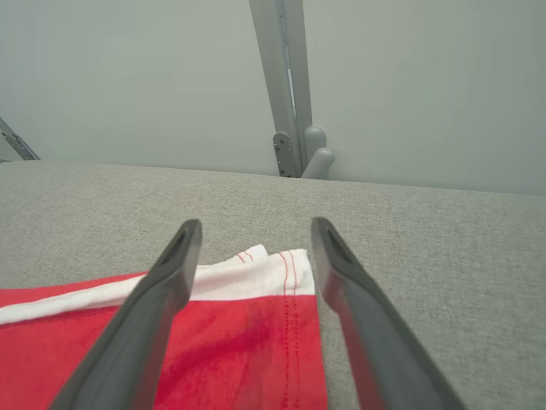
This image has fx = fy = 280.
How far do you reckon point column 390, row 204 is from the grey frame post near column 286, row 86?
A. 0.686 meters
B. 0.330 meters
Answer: B.
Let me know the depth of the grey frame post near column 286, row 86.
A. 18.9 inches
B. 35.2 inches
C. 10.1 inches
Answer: A.
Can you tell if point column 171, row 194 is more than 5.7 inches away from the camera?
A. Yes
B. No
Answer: A.
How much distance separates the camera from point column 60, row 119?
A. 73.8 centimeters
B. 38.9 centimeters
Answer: A.
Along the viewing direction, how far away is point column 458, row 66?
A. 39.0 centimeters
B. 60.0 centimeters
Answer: A.
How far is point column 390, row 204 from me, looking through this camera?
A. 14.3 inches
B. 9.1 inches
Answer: B.
